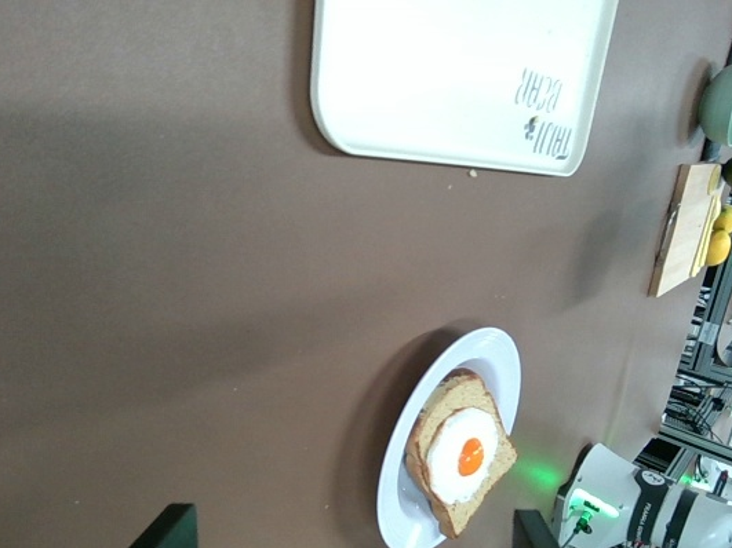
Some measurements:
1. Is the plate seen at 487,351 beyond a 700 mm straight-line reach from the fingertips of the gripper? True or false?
false
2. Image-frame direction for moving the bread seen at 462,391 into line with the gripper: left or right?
left
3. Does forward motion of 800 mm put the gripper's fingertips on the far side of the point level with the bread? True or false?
true
